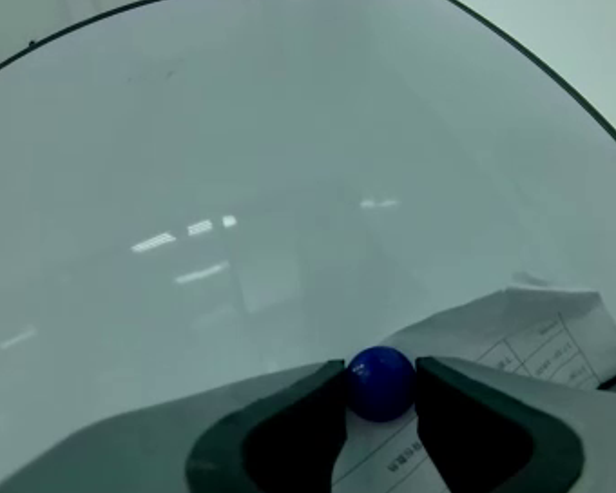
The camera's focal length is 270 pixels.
The camera sees the paper at x=537, y=338 at a depth of 103 mm.
In the real scene, the paper at x=537, y=338 and point x=153, y=196 are separated by 220 mm, point to point.
Looking through the camera, the small blue ball magnet at x=377, y=383 is about 100 mm away.
In the real scene, point x=236, y=182 and the small blue ball magnet at x=377, y=383 are separated by 124 mm, point to point.
The camera is separated from point x=363, y=439 by 95 mm.
